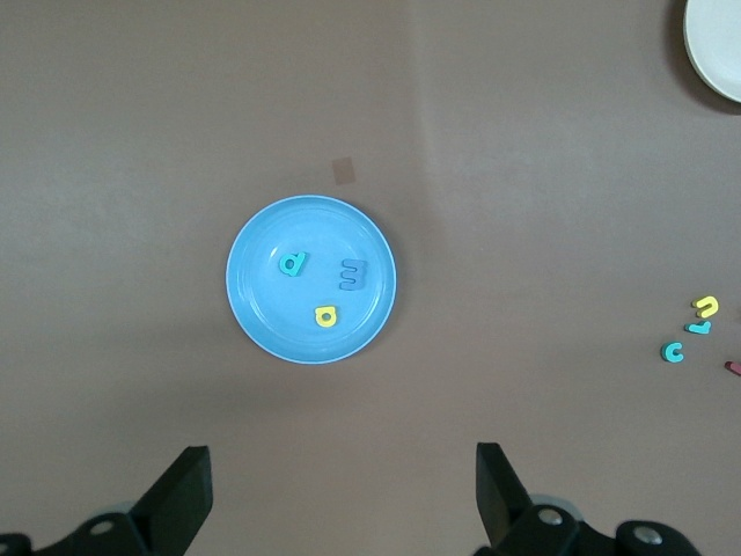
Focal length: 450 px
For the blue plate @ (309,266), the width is 19.7cm.
